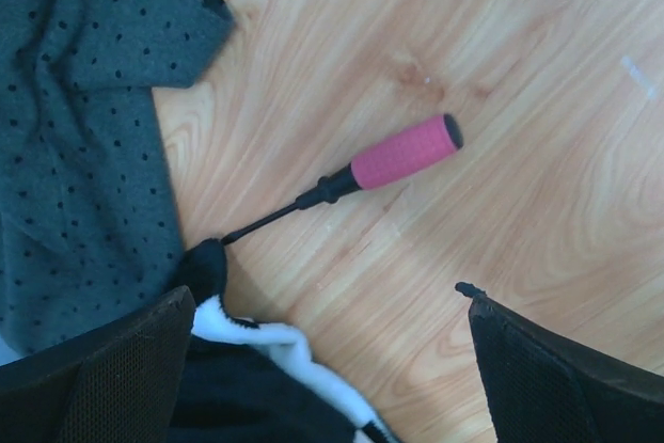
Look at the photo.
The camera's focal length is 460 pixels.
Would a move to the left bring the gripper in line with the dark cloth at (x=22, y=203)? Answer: Yes.
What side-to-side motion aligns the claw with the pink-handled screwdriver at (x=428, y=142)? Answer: Probably 4.4 centimetres to the right.
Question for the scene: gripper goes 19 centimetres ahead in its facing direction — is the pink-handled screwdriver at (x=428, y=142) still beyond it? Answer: No.
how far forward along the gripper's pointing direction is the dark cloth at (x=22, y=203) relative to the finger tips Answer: Approx. 11.0 centimetres.
